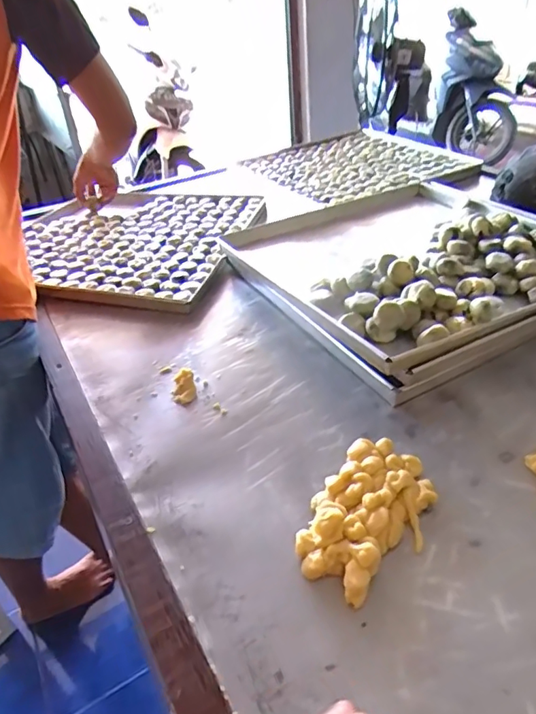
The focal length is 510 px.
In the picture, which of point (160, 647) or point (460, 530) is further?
point (460, 530)

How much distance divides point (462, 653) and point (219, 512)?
0.844ft

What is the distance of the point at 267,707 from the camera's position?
38.9cm

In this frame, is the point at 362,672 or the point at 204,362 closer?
the point at 362,672

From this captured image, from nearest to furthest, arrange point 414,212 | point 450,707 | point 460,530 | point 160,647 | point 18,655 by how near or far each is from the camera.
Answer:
point 450,707 → point 160,647 → point 460,530 → point 414,212 → point 18,655

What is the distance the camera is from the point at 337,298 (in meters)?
0.763

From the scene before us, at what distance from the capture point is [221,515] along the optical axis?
21.26 inches

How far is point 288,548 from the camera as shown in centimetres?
49.7

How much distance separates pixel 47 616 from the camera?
3.997 ft

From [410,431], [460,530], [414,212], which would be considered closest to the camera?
[460,530]

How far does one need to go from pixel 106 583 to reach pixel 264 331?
2.777 feet

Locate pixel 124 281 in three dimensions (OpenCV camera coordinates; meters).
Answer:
(-0.271, -0.142, 0.963)

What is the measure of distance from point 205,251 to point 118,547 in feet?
2.179

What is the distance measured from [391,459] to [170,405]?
0.976 feet

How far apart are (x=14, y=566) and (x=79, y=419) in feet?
2.455

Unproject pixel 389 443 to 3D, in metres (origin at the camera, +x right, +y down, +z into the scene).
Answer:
(0.140, 0.099, 0.588)

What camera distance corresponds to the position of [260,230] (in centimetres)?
103.1

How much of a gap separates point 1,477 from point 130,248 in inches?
20.35

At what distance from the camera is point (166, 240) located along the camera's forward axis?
1.114 meters

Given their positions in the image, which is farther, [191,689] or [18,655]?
[18,655]

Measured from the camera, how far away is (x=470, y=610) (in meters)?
0.439

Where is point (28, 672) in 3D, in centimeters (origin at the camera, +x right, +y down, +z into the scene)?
(-56.4, 74.3, 120.0)

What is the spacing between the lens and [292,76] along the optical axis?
79.88 inches
